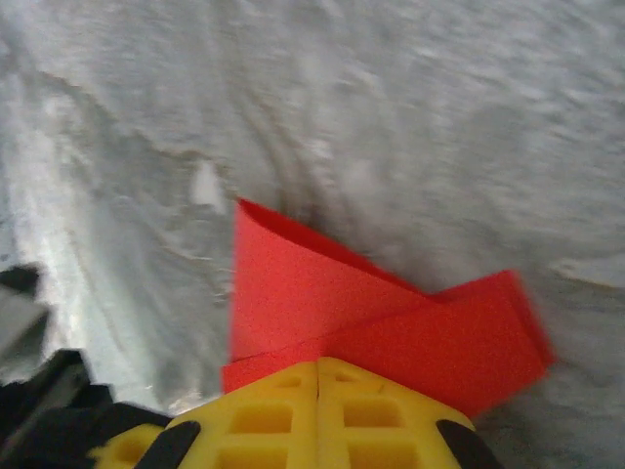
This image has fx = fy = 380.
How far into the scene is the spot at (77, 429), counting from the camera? Maybe 13.1 cm.
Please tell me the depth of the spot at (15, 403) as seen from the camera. It's roughly 13.7 cm from the lens.
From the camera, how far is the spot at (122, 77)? Approximately 17.5 cm.
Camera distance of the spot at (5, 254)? 56.6 cm from the camera.
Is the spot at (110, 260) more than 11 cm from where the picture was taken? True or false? true
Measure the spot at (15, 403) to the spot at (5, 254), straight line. Best guess: 55.8 cm.
